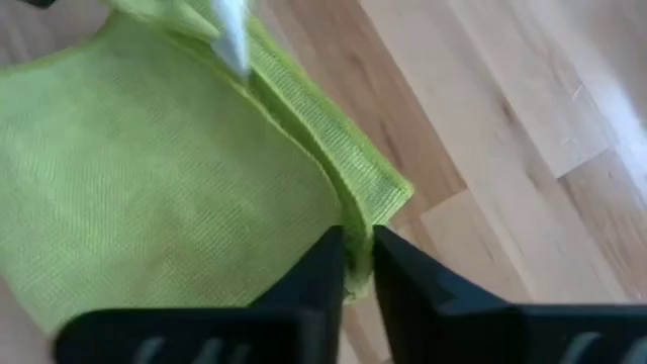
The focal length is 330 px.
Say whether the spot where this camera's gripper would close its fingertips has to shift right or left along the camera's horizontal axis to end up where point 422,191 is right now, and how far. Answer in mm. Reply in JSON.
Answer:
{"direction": "right", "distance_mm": 35}

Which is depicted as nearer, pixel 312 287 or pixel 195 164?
pixel 312 287

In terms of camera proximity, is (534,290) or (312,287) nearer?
(312,287)

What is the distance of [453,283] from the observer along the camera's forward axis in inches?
2.61

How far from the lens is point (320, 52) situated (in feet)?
0.545

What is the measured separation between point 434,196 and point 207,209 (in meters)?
0.107

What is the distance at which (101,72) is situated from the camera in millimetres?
153

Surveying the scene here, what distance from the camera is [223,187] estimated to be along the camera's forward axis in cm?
15.1

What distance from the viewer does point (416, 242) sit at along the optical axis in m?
0.157

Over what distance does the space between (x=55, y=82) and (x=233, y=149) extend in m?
0.086

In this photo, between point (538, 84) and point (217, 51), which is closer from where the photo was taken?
point (217, 51)

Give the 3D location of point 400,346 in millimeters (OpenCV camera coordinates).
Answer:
(17, 38, 76)

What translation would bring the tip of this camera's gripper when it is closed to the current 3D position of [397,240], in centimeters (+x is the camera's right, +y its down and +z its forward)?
(0.9, -0.3, -1.7)

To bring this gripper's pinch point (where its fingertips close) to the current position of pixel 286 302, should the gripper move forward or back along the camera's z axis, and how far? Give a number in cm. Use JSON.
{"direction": "back", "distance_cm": 5.0}

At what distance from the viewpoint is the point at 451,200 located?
0.161 m

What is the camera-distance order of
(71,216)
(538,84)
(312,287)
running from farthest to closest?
(538,84) > (71,216) > (312,287)

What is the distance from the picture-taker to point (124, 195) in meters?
0.147

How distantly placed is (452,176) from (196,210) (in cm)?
12.3

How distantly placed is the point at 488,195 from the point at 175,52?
169 millimetres

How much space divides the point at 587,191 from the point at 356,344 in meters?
0.141

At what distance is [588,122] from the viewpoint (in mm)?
173

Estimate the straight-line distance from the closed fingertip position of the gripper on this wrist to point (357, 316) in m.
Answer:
0.059

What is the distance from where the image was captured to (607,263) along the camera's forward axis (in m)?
0.163

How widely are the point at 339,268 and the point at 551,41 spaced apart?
183mm

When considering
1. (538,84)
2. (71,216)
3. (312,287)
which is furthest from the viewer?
(538,84)

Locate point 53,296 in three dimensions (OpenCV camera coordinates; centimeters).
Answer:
(-11.6, 4.7, 13.7)

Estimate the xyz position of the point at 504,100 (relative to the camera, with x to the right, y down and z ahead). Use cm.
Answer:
(9.2, -4.4, 17.1)
